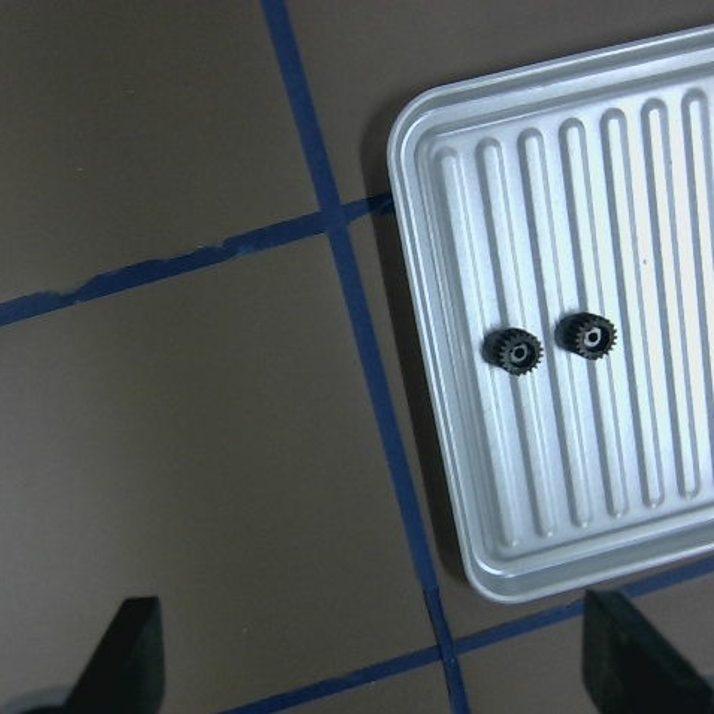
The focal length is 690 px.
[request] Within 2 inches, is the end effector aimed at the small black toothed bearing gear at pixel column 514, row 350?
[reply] no
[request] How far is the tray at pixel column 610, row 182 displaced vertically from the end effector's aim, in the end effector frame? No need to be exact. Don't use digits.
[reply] five inches up
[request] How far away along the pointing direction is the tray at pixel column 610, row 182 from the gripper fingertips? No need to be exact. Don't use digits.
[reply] seven inches
